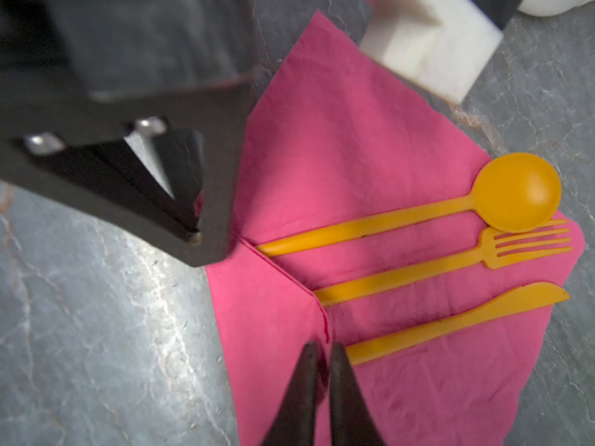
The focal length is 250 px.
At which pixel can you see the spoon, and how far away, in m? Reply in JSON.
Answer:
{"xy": [517, 190], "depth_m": 0.118}

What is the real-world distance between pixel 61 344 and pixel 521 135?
255 mm

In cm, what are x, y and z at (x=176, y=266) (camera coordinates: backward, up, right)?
(-11.8, -1.8, -5.3)

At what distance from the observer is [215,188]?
0.263 ft

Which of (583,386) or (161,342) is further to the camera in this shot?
(583,386)

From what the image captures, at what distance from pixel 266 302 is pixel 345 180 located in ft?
0.22

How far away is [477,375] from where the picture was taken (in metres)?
0.13

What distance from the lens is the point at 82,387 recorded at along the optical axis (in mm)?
113

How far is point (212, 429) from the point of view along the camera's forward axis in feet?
0.39

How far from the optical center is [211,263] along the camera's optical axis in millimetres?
110

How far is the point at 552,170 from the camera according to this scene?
0.374ft

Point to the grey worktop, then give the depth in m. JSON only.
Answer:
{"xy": [77, 309], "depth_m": 0.114}

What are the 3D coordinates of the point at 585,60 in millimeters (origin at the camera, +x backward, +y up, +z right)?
(-149, 105, 198)

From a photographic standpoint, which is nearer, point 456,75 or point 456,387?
point 456,75

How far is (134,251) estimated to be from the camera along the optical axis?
0.12m

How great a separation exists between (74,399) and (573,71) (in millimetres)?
322

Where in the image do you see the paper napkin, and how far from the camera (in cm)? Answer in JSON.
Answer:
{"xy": [346, 155], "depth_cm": 12.5}

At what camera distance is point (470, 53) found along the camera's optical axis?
0.06m

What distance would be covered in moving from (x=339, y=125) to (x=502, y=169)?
0.09 m

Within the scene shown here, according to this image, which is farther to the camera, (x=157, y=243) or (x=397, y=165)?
(x=397, y=165)
